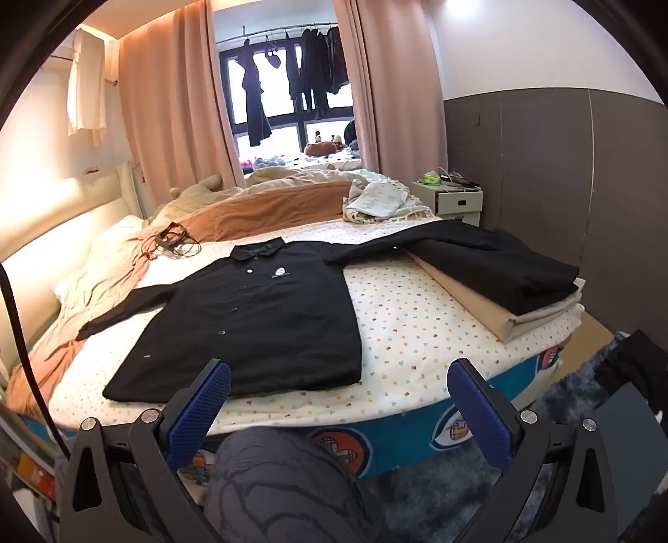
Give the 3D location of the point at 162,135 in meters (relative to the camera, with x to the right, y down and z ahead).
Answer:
(-1.353, -1.167, 1.378)

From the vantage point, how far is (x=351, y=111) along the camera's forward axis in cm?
240.4

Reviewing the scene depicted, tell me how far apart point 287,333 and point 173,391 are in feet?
0.76

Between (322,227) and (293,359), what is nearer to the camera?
(293,359)

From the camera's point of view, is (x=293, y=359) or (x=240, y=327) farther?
(x=240, y=327)

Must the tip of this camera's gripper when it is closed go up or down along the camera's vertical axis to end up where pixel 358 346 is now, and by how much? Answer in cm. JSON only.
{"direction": "down", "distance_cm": 5.4}

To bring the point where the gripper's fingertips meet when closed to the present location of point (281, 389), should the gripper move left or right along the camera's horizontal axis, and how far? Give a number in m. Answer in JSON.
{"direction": "left", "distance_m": 0.086}

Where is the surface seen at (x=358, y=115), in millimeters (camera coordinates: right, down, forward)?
(151, -1247, 1575)

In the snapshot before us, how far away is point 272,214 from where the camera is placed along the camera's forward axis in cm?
112.8

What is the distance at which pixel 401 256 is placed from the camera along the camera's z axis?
0.69m

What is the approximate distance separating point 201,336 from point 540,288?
64.2 cm

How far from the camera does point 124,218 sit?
4.406ft

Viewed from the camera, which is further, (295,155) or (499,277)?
(295,155)

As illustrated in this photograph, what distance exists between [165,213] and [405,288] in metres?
1.36

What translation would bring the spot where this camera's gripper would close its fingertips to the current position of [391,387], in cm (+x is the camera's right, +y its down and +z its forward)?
(7.8, 11.2, 22.7)

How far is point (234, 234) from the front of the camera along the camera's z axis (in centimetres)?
108.3

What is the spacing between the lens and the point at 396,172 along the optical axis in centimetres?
183.8

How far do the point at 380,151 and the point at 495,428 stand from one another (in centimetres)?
200.2

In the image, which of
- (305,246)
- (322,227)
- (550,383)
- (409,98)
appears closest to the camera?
(550,383)

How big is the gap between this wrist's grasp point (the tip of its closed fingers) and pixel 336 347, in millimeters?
273

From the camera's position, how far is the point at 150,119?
50.09 inches

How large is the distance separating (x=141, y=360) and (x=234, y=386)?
0.25 meters

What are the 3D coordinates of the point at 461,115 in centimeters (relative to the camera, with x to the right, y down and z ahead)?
(98.7, -136.5, 154.3)

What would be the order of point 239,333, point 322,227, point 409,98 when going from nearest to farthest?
point 239,333
point 322,227
point 409,98

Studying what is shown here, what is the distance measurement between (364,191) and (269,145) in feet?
6.12

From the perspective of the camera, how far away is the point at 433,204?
5.363 ft

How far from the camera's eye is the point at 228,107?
2090mm
